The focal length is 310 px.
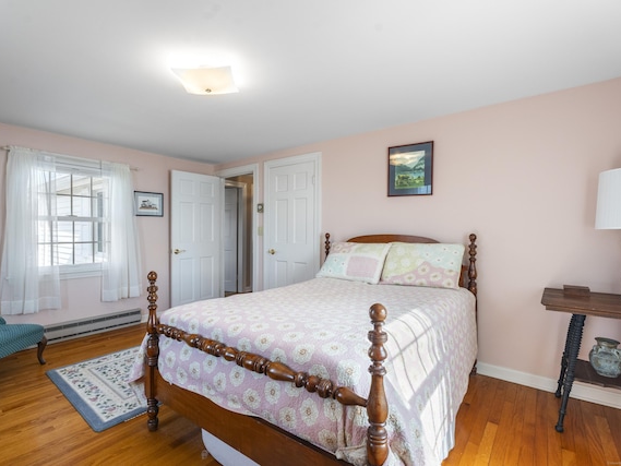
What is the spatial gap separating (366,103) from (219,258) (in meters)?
3.28

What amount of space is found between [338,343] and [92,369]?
250 centimetres

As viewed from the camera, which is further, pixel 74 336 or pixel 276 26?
pixel 74 336

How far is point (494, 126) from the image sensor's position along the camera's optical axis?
2661mm

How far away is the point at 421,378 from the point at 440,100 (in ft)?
7.04

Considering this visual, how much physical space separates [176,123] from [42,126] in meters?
1.36

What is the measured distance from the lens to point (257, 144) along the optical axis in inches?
149

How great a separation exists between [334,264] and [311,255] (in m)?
0.75

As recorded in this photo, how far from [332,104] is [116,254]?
9.92 feet

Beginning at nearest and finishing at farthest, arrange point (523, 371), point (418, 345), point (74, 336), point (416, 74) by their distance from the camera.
point (418, 345), point (416, 74), point (523, 371), point (74, 336)

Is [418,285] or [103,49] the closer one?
[103,49]

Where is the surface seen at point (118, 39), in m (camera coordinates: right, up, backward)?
(-1.06, 1.06, -1.67)

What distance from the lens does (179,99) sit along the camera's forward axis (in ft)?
8.13

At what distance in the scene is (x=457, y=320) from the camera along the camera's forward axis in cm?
211

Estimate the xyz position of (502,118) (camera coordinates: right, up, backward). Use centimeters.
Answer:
(156, 94, -263)

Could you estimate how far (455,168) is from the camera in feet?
9.36

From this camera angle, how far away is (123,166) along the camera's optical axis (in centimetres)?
371

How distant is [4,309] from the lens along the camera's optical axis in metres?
2.90

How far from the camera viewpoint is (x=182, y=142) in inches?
144

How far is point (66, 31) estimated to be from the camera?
1585mm

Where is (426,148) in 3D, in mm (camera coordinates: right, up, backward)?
(1077, 787, -2978)

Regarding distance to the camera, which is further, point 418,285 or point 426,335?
point 418,285

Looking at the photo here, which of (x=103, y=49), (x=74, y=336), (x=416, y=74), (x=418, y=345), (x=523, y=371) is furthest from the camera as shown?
(x=74, y=336)
